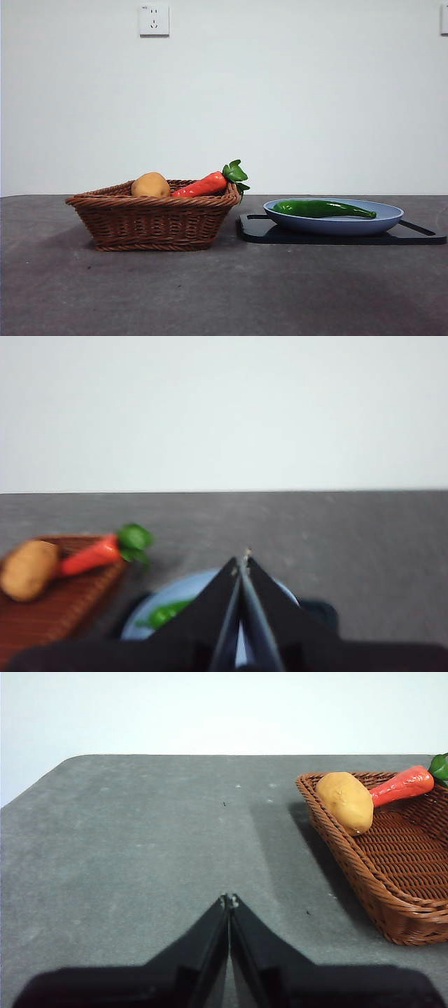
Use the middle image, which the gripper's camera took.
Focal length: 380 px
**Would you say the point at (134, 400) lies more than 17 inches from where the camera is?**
yes

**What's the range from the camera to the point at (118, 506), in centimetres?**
84.7 centimetres

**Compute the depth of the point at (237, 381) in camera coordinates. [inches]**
28.5 inches

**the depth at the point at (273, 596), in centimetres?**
9.9 centimetres

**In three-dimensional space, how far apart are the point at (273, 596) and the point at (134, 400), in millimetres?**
763 millimetres

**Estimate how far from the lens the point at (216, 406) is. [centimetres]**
76.0 centimetres

